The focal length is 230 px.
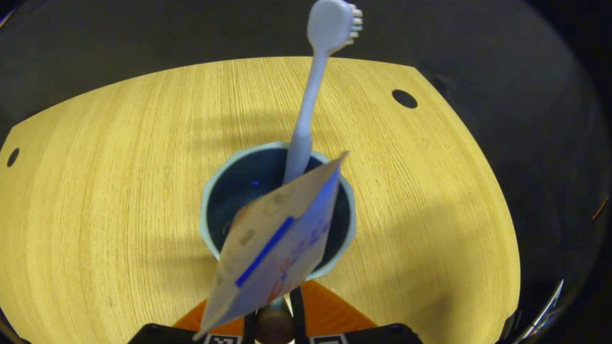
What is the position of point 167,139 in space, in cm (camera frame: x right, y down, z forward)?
(-18.0, -5.1, 25.1)

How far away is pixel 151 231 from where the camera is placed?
189 mm

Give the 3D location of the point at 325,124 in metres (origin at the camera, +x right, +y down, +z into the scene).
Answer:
(0.027, -0.073, 0.298)

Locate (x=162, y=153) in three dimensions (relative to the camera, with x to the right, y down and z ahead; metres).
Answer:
(-0.179, -0.028, 0.240)

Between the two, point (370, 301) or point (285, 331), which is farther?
point (370, 301)

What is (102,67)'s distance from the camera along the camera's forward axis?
8.67 inches

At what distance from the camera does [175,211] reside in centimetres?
20.7

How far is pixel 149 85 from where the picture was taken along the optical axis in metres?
0.29

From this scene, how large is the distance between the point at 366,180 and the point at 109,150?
0.35 metres

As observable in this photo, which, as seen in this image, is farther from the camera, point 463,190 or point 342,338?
point 463,190

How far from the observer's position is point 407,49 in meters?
0.37

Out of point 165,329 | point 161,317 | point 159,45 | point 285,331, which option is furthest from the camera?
point 159,45

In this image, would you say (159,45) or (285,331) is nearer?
(285,331)

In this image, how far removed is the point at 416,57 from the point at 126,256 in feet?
2.07

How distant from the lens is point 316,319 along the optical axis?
7.7cm

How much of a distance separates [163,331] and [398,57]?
55.3cm

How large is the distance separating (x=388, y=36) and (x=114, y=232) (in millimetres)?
552

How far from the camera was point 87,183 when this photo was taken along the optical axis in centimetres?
19.3

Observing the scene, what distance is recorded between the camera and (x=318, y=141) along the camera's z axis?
283 mm

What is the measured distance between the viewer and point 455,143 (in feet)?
1.13

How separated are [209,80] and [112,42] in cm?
19.3

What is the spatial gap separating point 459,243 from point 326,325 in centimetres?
27.3

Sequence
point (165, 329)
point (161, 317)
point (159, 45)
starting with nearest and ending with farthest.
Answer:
point (165, 329)
point (161, 317)
point (159, 45)
